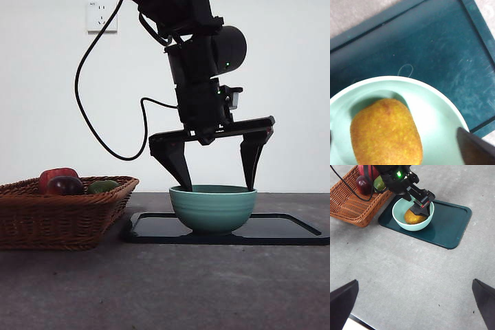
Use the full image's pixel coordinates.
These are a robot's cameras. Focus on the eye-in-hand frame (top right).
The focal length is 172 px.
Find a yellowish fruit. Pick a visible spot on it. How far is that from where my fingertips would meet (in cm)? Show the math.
Where the fingertips would meet: at (396, 132), depth ≈ 12.3 cm
Yellowish fruit: at (386, 139), depth ≈ 13.2 cm
Forward = object depth − fingertip depth = 13.2 − 12.3 = 0.9 cm
Right of the fingertips ≈ -0.7 cm
Down from the fingertips ≈ 0.7 cm
Total distance = √(forward² + right² + down²) = √(0.9² + (-0.7)² + 0.7²) = 1.3 cm
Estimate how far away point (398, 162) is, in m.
0.135
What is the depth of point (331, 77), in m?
0.177
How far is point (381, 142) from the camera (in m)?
0.132
